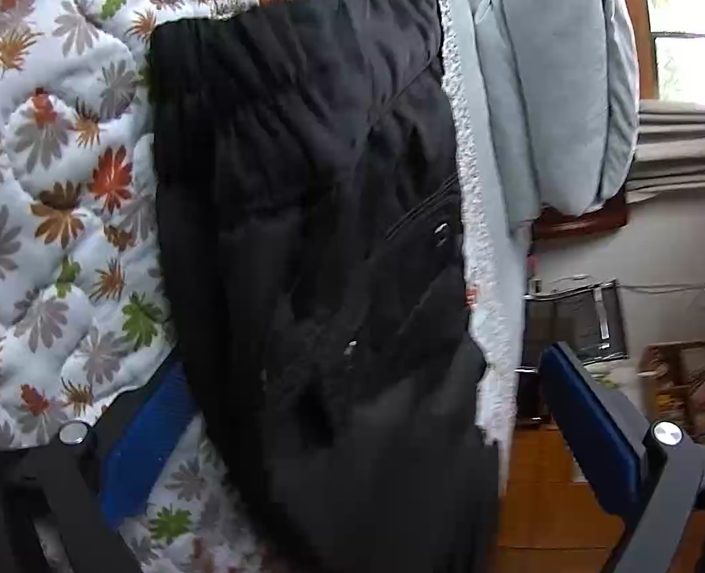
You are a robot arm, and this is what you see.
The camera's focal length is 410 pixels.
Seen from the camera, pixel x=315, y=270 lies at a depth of 3.4 inches.
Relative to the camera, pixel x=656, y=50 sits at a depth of 63.0 inches.
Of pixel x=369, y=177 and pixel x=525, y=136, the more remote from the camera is pixel x=525, y=136.
